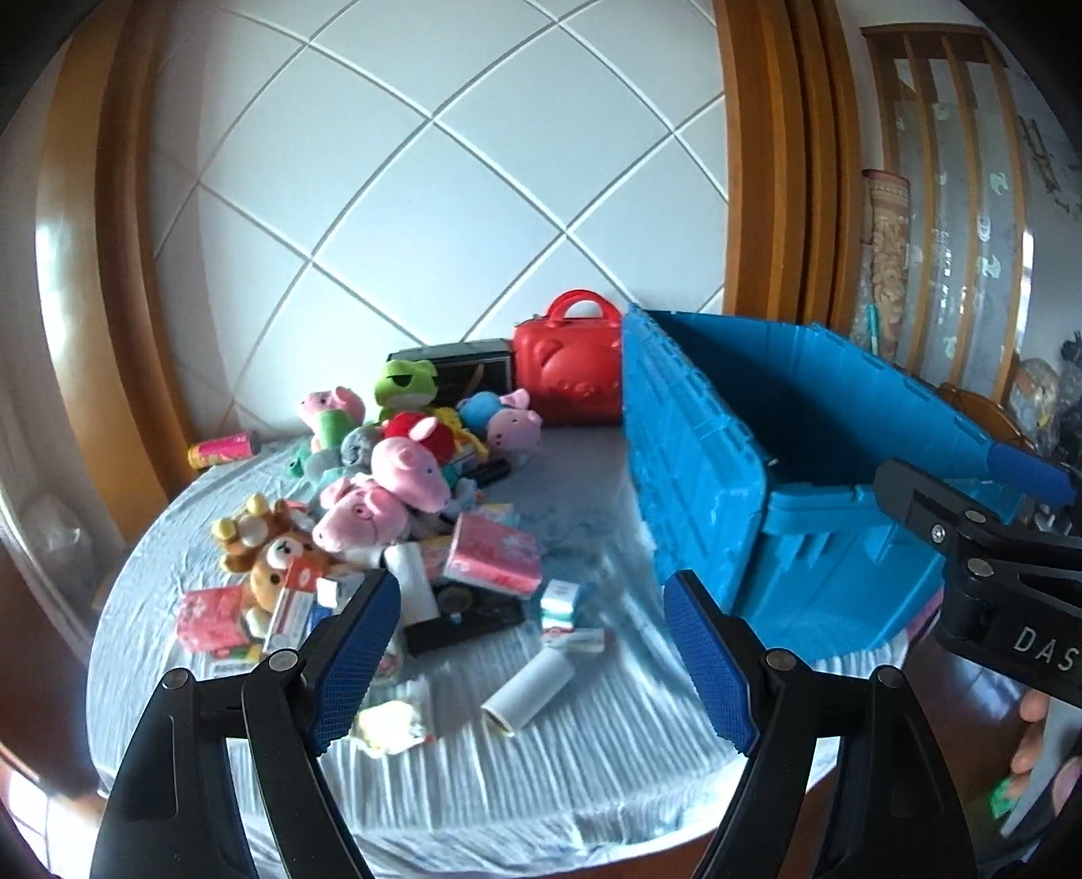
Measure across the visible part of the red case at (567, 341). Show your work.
True span ≈ 29.3 cm
Edges: (567, 291), (567, 425)
Span in the image = 425 - 291 = 134 px
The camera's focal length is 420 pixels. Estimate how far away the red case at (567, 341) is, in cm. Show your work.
Depth = focal length * true span / span in the image = 420 * 29.3 / 134 = 91.8 cm
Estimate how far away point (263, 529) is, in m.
0.47
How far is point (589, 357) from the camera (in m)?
0.83
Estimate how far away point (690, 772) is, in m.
0.31
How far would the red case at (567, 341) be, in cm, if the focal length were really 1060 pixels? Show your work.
Depth = focal length * true span / span in the image = 1060 * 29.3 / 134 = 231.8 cm
